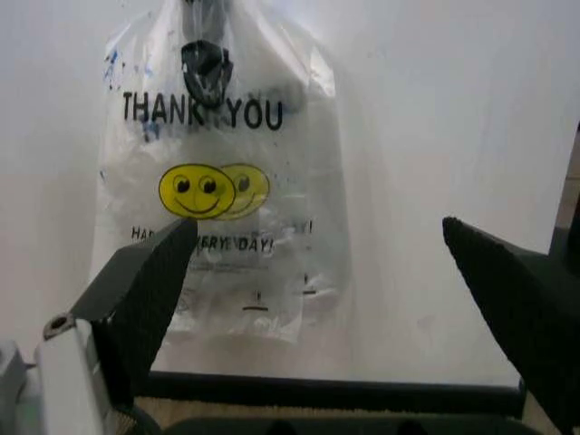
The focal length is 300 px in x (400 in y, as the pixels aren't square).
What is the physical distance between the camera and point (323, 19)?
1.308 feet

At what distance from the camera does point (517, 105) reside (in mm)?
403

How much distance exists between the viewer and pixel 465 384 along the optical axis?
1.759 ft

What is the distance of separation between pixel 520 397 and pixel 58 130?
880 millimetres

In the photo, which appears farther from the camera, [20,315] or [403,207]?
[20,315]

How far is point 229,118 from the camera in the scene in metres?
0.41

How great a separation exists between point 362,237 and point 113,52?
1.433 feet

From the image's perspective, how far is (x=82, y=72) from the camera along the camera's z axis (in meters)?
0.46

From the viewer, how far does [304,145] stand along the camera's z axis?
1.328 ft

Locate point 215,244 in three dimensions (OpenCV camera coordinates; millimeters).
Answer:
(-103, 28, 432)

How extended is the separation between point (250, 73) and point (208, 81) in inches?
2.23

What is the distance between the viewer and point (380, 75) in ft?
1.35

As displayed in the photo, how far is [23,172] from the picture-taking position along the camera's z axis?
1.699 feet

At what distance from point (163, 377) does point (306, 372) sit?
0.29 m

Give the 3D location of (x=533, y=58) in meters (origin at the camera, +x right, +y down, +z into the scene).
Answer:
(0.330, -0.159, 0.386)

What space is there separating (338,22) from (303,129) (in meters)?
0.12

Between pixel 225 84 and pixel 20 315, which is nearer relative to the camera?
pixel 225 84

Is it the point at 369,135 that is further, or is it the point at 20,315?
the point at 20,315

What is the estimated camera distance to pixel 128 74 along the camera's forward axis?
0.42 m

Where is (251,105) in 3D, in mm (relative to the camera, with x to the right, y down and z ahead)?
(-46, -116, 403)

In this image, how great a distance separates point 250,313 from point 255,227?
4.10 inches
